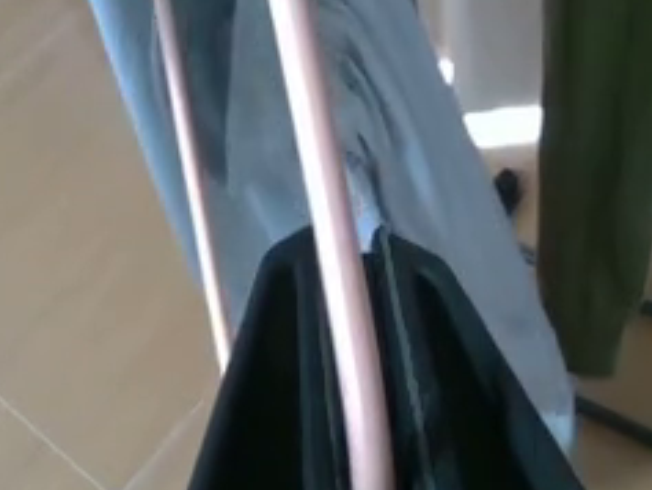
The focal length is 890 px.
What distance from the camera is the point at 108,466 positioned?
1168mm

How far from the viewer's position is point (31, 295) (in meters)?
1.35

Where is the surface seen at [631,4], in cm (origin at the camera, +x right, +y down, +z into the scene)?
(18.2, -14.4, 55.2)

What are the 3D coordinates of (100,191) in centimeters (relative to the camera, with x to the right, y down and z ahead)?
(-36.1, -8.5, 142.2)

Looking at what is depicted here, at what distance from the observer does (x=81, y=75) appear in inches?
61.51

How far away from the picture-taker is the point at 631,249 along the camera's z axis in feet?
2.38

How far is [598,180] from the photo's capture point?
2.207 feet

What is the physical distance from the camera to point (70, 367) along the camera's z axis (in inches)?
49.91

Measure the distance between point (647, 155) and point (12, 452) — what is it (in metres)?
0.94

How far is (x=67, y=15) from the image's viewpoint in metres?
1.65

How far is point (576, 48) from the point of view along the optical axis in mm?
579

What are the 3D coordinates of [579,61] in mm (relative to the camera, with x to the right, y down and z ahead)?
(161, -116, 587)

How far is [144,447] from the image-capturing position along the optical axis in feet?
3.84
